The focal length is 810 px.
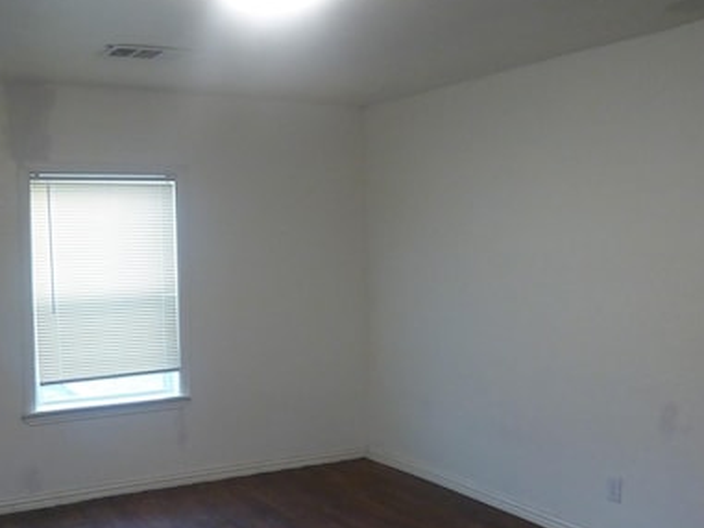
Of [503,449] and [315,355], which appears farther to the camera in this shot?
[315,355]

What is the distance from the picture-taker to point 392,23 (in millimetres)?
3477

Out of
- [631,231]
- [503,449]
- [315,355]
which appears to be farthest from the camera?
[315,355]

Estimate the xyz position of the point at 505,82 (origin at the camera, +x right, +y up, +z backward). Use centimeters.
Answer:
(82, 98, -458)

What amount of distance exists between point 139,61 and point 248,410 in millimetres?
2333

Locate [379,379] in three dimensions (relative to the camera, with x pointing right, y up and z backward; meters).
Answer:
(0.19, -0.80, -5.63)

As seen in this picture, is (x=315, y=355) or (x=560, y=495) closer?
(x=560, y=495)

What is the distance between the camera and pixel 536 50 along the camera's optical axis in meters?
4.10

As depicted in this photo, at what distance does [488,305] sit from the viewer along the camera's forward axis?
187 inches

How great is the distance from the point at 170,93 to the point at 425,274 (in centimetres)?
194

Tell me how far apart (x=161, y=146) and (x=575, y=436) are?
2.87m

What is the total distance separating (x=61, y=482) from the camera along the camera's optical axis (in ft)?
15.0

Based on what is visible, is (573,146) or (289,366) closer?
(573,146)

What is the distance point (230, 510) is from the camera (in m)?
4.53

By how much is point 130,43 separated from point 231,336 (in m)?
2.11

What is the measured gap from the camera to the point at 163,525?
4.27 metres

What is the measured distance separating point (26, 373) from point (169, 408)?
908 mm

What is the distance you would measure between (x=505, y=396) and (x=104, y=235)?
98.3 inches

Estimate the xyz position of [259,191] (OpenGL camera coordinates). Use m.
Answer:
(-0.60, 0.47, -5.28)

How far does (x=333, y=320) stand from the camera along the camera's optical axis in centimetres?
559

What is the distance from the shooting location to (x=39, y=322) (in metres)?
4.52

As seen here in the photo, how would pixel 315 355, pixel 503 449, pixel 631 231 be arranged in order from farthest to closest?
1. pixel 315 355
2. pixel 503 449
3. pixel 631 231

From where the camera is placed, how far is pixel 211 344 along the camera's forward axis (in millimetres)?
5088
